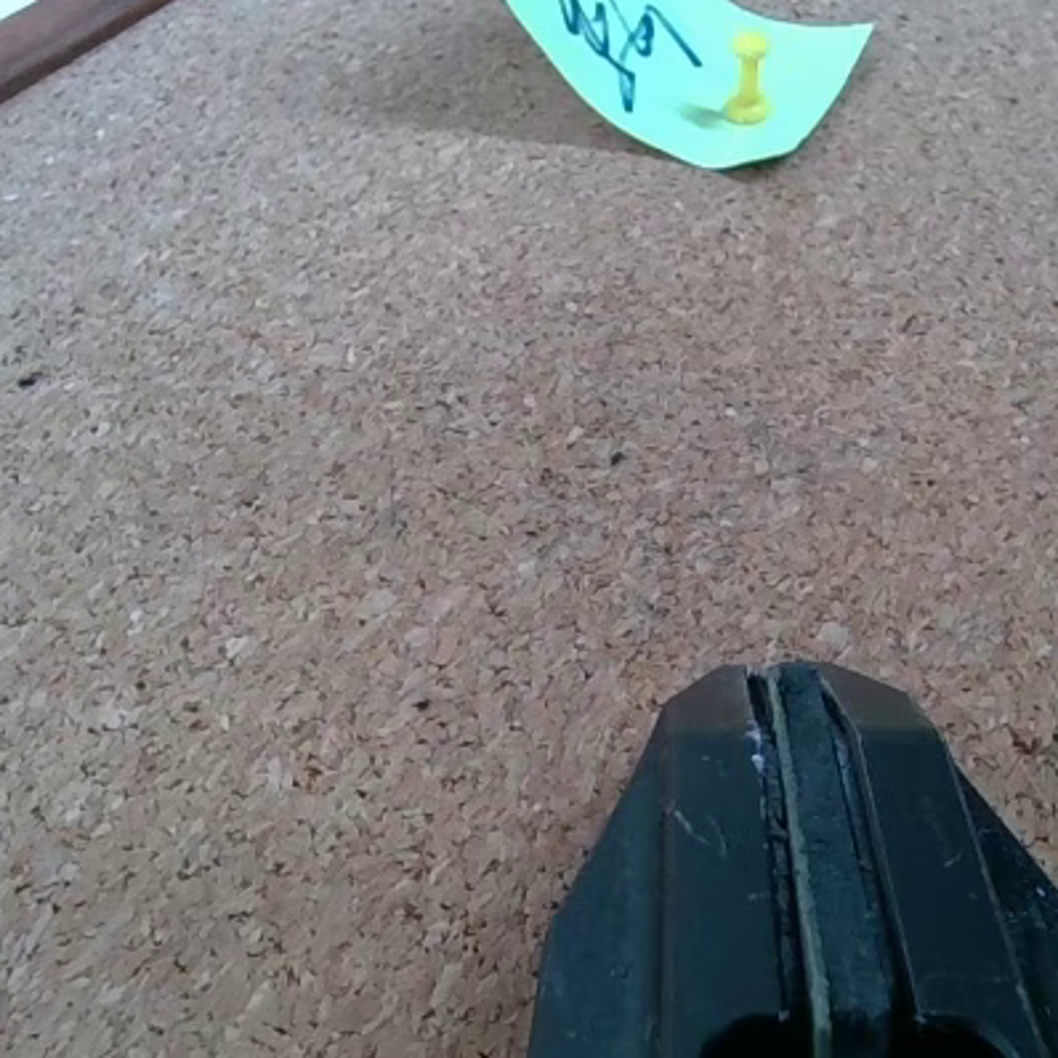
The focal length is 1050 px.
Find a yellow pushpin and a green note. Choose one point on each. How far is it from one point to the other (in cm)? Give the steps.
Yellow pushpin: pixel (748, 110), depth ≈ 17.5 cm
Green note: pixel (641, 46), depth ≈ 18.3 cm
Gap in the image plane ≈ 2.4 cm
Depth gap = 18.3 - 17.5 = 0.8 cm
Straight-line distance = √(gap in the image plane² + depth gap²) = √(2.4² + 0.8²) = 2.5 cm
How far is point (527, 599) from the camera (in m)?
0.117
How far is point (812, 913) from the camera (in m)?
0.064
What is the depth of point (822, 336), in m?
0.144
